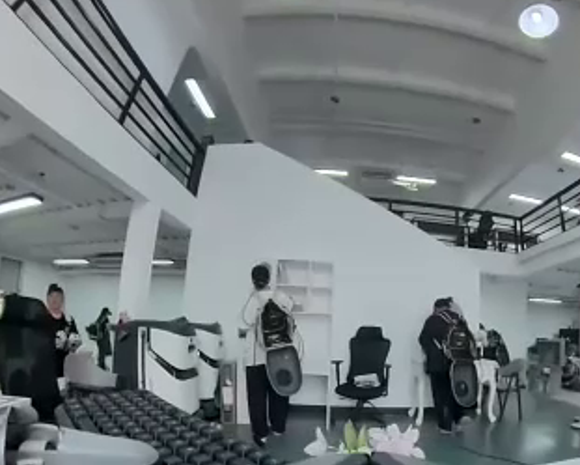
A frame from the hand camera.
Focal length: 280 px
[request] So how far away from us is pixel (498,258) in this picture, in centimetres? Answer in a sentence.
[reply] The camera sees pixel (498,258) at a depth of 396.2 cm.
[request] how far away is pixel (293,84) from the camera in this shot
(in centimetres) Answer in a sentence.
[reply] Looking through the camera, pixel (293,84) is about 576.2 cm away.
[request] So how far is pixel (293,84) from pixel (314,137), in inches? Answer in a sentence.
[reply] The direct distance between pixel (293,84) and pixel (314,137) works out to 58.1 in.
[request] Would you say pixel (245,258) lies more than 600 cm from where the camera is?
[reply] Nope
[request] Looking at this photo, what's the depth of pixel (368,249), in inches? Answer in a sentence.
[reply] In this image, the depth of pixel (368,249) is roughly 131.4 in.
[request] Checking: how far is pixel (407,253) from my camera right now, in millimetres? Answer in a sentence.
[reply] Pixel (407,253) sits 3267 mm from the camera.
